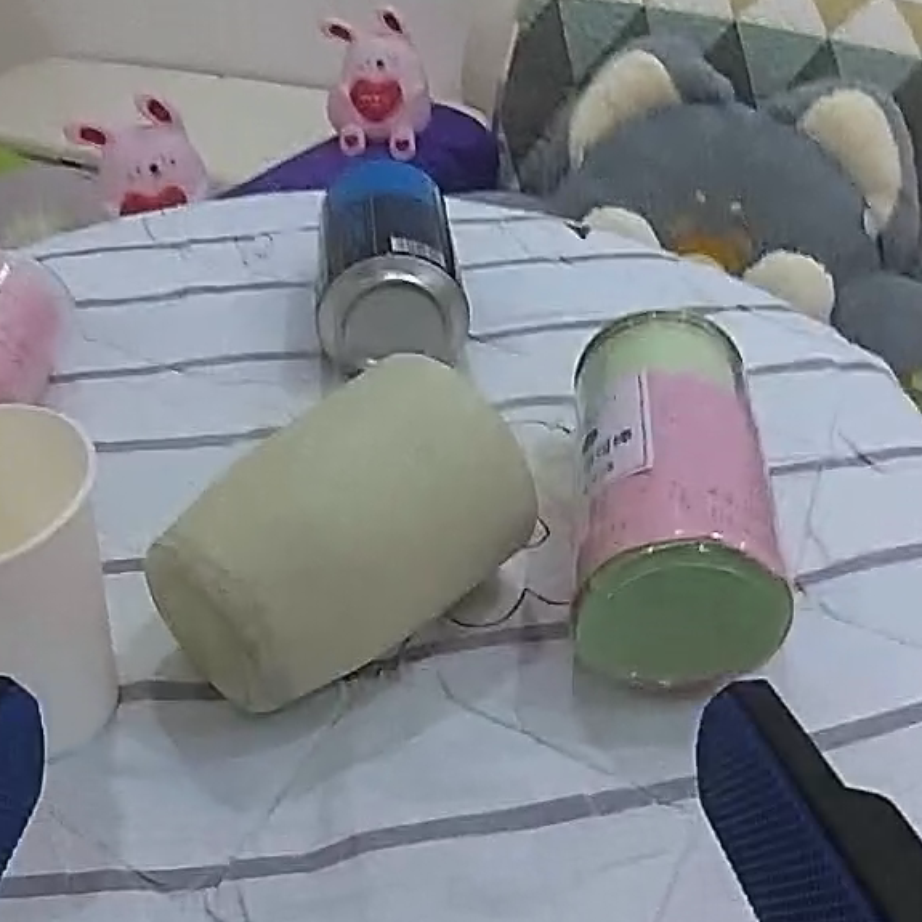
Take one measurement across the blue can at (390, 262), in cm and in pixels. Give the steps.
True size: about 5.6 cm
Edge pixels: (320, 268), (455, 258)
Apparent size = sqrt((455 - 320)^2 + (268 - 258)^2) = 135 px
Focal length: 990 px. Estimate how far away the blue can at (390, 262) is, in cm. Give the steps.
Distance from the camera = focal length * true size / apparent size = 990 * 5.6 / 135 = 41.1 cm
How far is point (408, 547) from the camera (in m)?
0.275
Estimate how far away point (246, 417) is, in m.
0.410
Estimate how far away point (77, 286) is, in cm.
50.5
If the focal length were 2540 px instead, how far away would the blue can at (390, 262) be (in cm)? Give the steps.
Distance from the camera = focal length * true size / apparent size = 2540 * 5.6 / 135 = 105.4 cm
